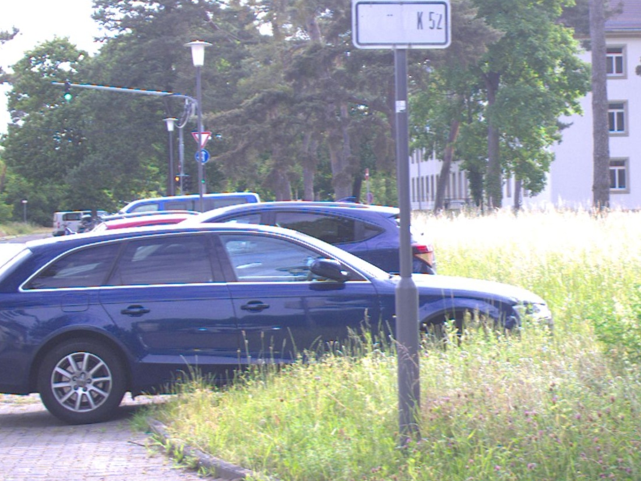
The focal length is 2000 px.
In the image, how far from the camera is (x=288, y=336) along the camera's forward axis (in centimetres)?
1484

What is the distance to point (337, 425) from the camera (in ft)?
36.3

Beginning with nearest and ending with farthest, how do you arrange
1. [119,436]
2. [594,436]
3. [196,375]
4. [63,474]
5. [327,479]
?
[594,436], [327,479], [63,474], [119,436], [196,375]

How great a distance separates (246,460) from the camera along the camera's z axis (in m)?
11.1

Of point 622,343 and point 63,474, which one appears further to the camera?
point 63,474

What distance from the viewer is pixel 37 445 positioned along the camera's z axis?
43.3ft

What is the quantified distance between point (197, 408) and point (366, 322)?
6.74 feet

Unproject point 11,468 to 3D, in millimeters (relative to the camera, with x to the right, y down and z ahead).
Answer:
(-1834, 1349, 11953)

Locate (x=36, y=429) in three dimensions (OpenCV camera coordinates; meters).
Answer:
(-2.08, 1.38, 14.71)

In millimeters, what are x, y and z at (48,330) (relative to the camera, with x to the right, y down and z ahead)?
(-2013, 661, 14848)

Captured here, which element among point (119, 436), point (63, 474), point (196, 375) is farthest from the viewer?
point (196, 375)

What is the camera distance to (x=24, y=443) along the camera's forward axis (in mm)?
13412

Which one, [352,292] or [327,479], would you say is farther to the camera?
[352,292]

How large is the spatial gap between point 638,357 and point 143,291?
5.48 m

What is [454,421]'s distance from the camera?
391 inches

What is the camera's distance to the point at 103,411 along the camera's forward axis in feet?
48.6

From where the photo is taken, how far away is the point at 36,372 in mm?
14845

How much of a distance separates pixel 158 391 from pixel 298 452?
14.3 feet

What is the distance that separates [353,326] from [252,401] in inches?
80.3

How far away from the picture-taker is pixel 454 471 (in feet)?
30.6

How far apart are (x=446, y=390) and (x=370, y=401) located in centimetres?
63

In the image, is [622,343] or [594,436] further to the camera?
[622,343]

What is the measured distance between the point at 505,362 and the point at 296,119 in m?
62.0
